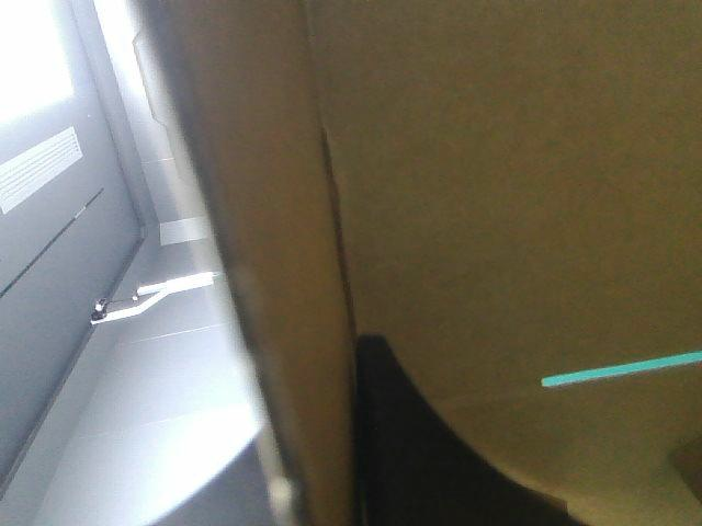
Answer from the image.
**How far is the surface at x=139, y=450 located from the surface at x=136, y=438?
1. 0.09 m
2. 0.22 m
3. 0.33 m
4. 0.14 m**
1

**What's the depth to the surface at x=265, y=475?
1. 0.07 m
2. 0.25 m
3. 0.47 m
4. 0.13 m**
1

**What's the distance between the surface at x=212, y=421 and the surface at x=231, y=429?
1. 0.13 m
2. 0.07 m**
1

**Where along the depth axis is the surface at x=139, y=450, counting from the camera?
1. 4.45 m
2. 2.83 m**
2

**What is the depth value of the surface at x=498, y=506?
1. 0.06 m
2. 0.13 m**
1

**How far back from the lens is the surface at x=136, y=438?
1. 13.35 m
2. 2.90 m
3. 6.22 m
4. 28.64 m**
2

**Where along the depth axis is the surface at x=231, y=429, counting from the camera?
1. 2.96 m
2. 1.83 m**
1

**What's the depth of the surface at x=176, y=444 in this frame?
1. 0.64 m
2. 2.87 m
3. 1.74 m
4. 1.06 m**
2

